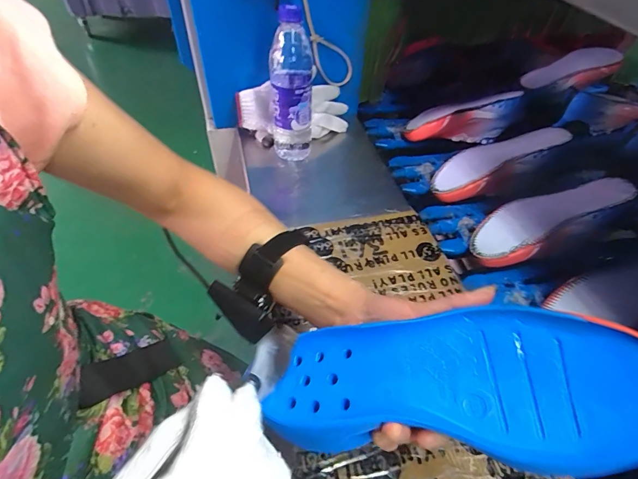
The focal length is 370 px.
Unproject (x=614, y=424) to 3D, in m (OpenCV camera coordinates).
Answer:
(0.168, 0.105, 0.206)

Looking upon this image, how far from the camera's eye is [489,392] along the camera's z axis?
0.810 feet

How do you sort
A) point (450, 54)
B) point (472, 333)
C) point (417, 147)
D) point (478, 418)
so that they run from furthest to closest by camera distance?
1. point (450, 54)
2. point (417, 147)
3. point (472, 333)
4. point (478, 418)

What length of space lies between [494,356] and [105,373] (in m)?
0.307

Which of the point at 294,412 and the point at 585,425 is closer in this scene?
the point at 585,425

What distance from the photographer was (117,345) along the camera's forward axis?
1.197 feet

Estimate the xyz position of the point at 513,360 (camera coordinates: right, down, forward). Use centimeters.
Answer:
(13.3, 8.2, 24.9)

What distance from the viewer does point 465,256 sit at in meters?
0.559

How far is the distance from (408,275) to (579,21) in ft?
2.119

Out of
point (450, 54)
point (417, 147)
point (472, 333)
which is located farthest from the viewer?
point (450, 54)

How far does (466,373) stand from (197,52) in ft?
2.039

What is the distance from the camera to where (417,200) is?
633mm

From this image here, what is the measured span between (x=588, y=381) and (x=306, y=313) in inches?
8.65

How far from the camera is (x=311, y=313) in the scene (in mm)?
349

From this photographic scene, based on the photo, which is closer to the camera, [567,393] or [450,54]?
[567,393]

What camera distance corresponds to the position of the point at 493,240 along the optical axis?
53.5cm

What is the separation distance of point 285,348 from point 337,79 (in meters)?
0.527

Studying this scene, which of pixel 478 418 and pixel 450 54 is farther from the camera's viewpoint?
pixel 450 54

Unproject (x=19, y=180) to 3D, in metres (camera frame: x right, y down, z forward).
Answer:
(-0.161, -0.032, 0.209)

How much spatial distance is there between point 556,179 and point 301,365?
2.203 ft

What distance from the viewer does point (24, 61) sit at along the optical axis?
8.44 inches

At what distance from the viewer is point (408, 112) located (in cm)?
82.8

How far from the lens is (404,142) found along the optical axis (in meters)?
0.741
